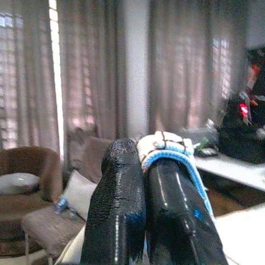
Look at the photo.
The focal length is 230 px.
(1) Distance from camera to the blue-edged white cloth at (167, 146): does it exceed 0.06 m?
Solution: yes
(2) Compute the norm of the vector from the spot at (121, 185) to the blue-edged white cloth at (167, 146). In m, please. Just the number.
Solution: 0.027
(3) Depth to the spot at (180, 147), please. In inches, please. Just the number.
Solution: 3.3
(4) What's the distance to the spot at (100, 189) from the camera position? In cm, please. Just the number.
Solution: 6.7
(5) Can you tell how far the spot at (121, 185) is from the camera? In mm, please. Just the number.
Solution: 65
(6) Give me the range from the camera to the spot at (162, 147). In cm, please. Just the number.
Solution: 8.4
